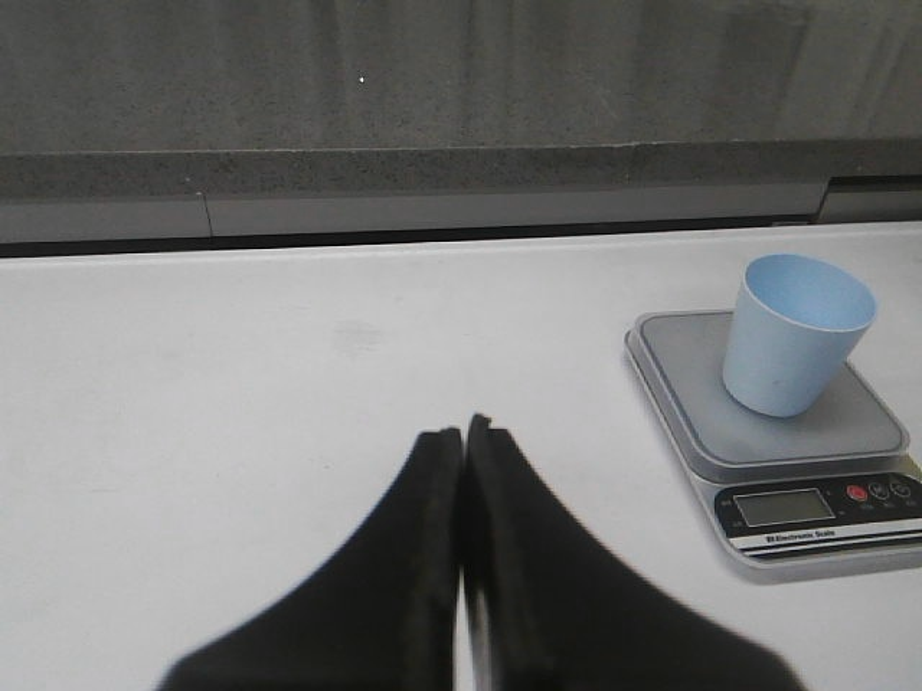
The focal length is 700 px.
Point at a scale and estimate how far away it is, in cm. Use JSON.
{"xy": [811, 495], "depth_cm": 42.3}
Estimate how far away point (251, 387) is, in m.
0.499
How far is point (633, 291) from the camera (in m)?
0.610
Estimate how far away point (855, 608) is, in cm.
38.6
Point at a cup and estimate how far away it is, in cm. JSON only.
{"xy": [770, 346], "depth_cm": 41.3}
